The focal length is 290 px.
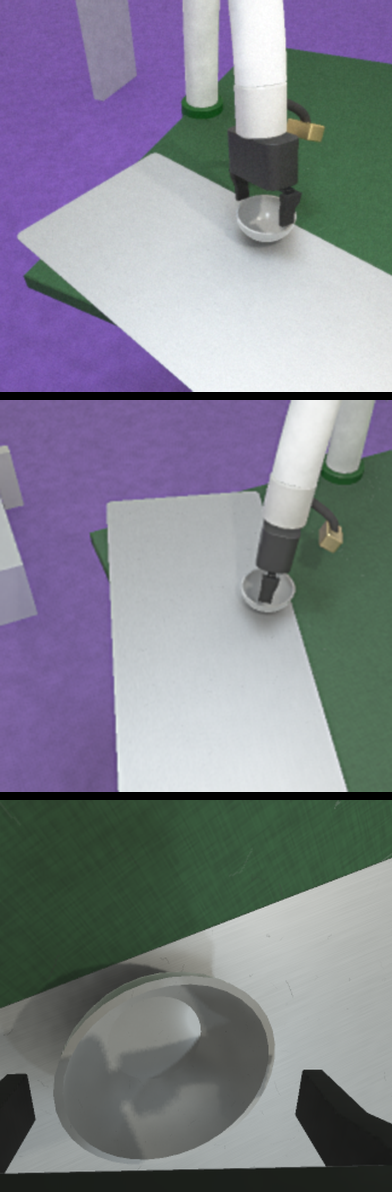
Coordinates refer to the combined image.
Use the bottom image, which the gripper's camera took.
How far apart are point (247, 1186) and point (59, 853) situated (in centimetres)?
11.2

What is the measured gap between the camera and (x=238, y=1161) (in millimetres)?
210

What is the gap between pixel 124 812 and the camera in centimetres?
10.3

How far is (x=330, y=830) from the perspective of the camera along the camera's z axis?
0.134 meters

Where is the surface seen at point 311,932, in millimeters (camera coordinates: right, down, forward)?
(57, -32, 152)

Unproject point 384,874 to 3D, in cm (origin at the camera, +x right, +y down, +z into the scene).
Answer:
(9.2, -6.0, 15.3)

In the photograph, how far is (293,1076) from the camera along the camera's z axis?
0.192 m

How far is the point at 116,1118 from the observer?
0.430 ft

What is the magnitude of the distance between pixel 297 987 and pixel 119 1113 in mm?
111

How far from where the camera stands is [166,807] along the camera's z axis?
10.7cm

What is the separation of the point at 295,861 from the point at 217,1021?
0.079 meters

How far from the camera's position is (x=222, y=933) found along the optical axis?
135mm

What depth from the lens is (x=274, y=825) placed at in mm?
125

